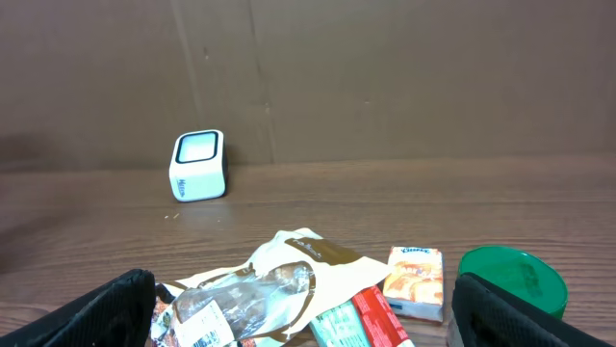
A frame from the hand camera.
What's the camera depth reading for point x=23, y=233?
19.6 inches or so.

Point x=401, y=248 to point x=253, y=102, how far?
Around 15.8 inches, point to point.

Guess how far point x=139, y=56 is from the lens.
It's roughly 23.8 inches from the lens.

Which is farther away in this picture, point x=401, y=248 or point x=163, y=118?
Point x=163, y=118 is the farther one.

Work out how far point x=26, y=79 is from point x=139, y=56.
roughly 11.0 inches

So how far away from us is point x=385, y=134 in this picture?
The depth is 23.5 inches.

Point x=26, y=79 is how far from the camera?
26.1 inches.

